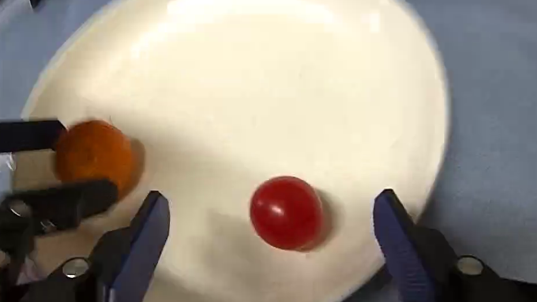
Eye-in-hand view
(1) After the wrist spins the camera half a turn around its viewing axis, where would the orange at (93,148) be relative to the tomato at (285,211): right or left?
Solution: right
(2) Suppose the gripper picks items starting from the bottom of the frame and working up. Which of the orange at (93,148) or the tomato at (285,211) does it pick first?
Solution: the tomato
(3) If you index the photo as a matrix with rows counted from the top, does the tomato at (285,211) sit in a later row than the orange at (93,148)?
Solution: yes
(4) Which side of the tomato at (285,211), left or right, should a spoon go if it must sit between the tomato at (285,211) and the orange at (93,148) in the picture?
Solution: left
